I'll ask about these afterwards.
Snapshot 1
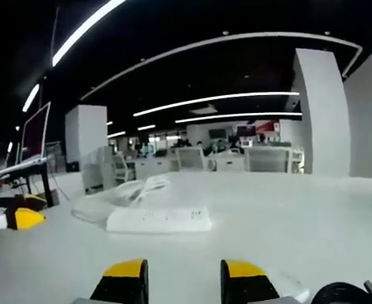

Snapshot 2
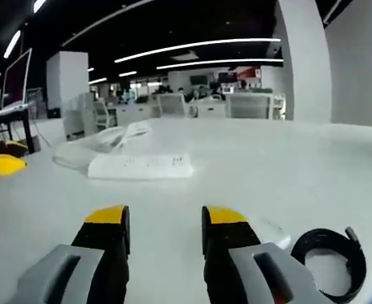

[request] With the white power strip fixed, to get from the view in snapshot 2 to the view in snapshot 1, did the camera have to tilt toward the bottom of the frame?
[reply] No.
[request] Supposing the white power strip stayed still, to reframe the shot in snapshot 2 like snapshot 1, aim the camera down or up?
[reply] Up.
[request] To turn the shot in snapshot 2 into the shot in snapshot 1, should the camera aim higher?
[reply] Yes.
